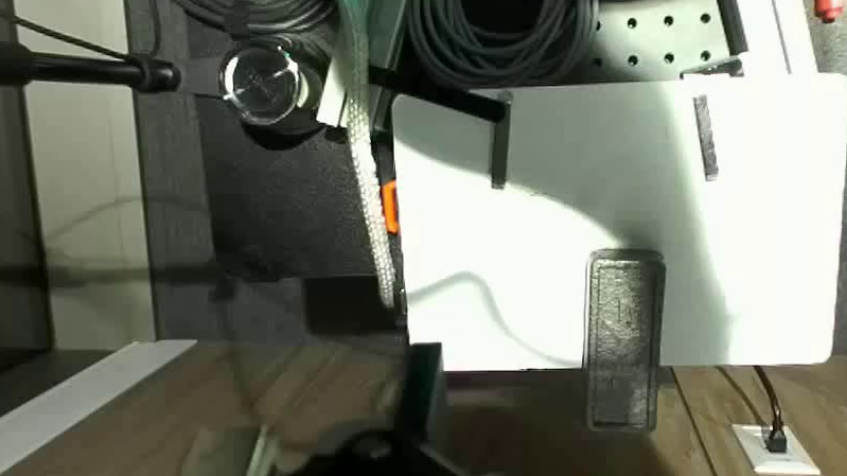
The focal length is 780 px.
Jaw opening for the dark grey rectangular block? -> 5.3 centimeters
Could you tell me how long the dark grey rectangular block is in the real world? -> 13.2 centimeters
In this picture, how far from the camera is the dark grey rectangular block? -> 55.7 centimeters
How far from the dark grey rectangular block at (624, 341) is the flat white tray at (528, 235)? -> 10.3 centimeters
